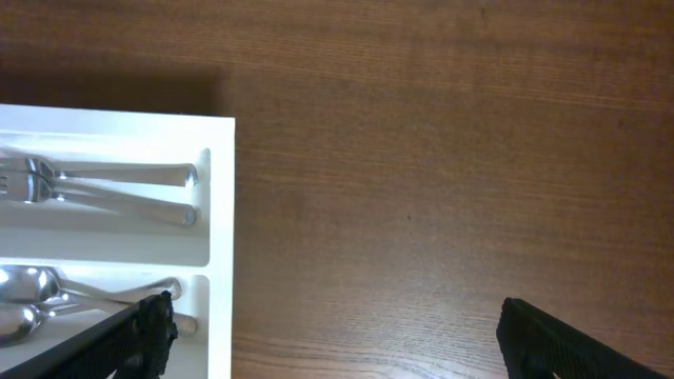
**Question:** Report the depth value at the spot at (442, 111). [cm] Reply in plain English.
**Answer:** Estimated at 30.1 cm.

**Question:** I want to know how far the spot at (226, 241) is from the camera. [cm] Reply in plain English.
**Answer:** Around 26.3 cm.

**Question:** is the spot at (276, 146) further away than 20 cm from cam
Yes or no?
**Answer:** yes

